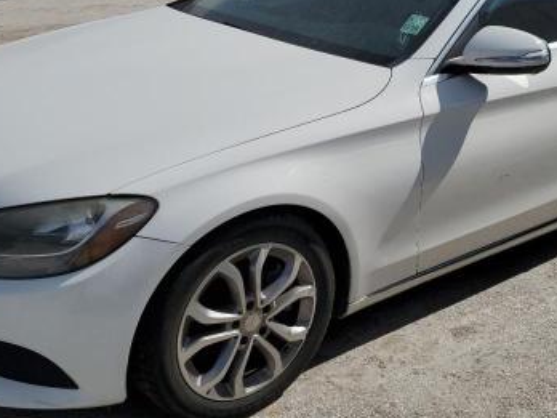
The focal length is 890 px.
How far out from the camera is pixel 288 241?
2.87 meters

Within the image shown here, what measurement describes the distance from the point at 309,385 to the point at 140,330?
800 millimetres

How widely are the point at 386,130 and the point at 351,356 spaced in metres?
0.91

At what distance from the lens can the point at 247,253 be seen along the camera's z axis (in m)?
2.80

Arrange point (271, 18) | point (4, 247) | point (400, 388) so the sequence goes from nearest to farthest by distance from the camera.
point (4, 247), point (400, 388), point (271, 18)

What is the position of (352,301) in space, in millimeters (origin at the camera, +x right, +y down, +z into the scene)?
(269, 334, 3201)

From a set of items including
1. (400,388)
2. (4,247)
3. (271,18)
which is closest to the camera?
(4,247)

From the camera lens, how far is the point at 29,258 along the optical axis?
8.38ft

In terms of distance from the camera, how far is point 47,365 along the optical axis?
2614mm

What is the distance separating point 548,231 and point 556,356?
2.24 ft

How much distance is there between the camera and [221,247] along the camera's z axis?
2.71m

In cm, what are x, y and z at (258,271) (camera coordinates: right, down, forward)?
(-6, 20, 285)

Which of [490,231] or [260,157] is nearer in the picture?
[260,157]

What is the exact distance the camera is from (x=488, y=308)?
3751 millimetres

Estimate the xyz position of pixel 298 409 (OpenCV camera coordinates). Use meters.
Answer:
(0.07, 0.69, 3.08)

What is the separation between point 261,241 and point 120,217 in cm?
47

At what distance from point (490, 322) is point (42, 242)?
6.28 feet

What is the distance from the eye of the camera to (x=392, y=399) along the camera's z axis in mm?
3119

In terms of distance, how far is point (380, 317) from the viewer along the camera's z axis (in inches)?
145

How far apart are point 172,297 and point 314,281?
1.84 ft

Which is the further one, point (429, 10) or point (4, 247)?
point (429, 10)

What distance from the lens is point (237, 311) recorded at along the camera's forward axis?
2.87 metres

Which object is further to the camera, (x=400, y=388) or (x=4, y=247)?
(x=400, y=388)
